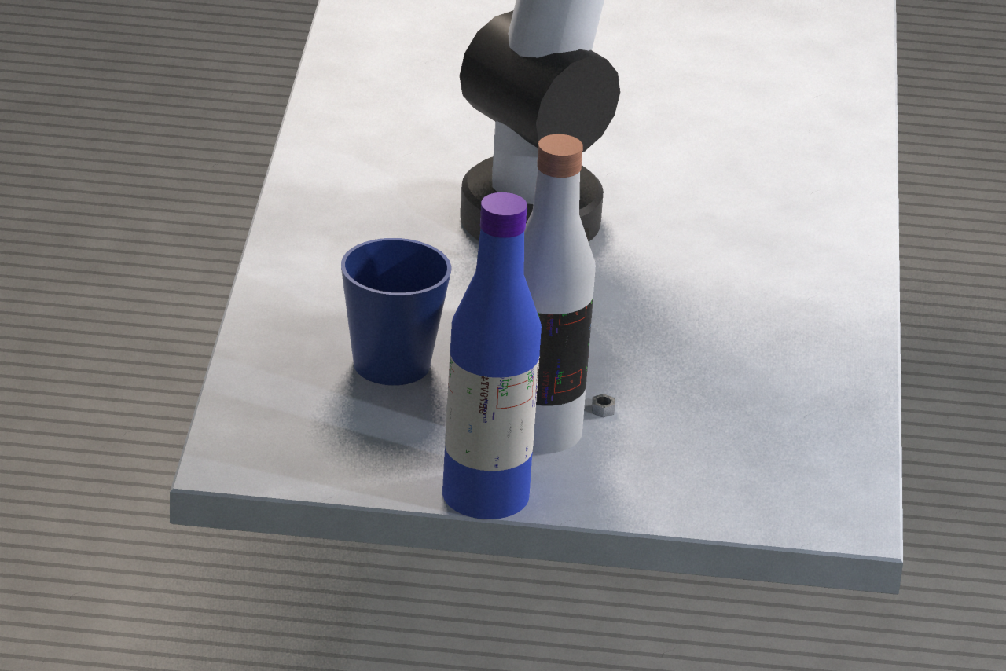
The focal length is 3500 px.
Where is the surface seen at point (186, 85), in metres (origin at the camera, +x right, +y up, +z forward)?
(-0.387, 0.307, 4.284)

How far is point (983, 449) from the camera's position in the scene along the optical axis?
3.694 m

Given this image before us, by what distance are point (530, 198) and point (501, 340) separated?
1.267ft

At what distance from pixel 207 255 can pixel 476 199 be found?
1297 mm

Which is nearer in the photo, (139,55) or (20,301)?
(20,301)

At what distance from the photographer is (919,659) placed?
3375 millimetres

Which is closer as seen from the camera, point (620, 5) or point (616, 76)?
point (616, 76)

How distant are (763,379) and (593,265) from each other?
8.42 inches

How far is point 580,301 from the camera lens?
2.398 metres

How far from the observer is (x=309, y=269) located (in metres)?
2.650

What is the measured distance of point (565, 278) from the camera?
238.3 cm

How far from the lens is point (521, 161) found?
2.664m

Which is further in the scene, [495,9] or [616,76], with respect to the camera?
[495,9]

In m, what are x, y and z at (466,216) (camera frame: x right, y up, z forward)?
(-0.028, 0.092, 2.700)

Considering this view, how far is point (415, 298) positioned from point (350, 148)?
368mm

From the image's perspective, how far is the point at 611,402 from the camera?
8.203 ft

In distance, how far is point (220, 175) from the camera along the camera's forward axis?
409.9cm
